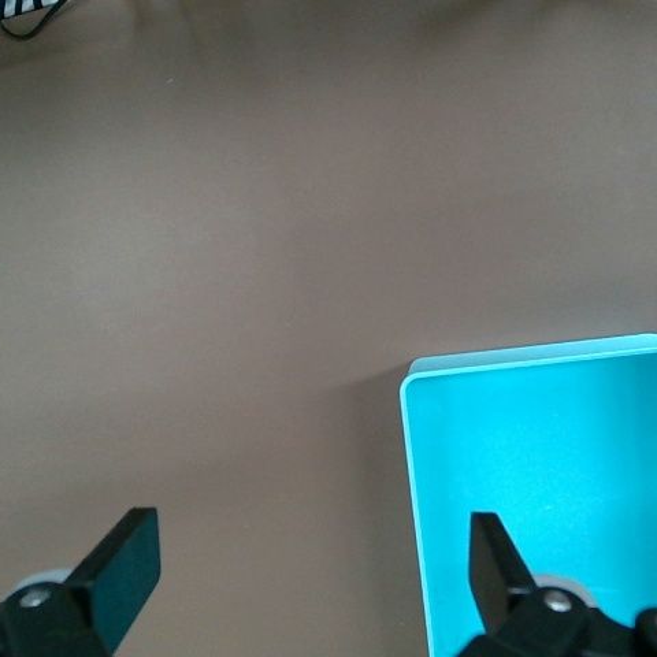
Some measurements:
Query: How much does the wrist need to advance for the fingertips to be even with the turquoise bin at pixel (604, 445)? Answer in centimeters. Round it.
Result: approx. 29 centimeters
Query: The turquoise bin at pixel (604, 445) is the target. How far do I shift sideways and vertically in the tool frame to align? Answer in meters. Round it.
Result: 0.24 meters right; 0.08 meters down
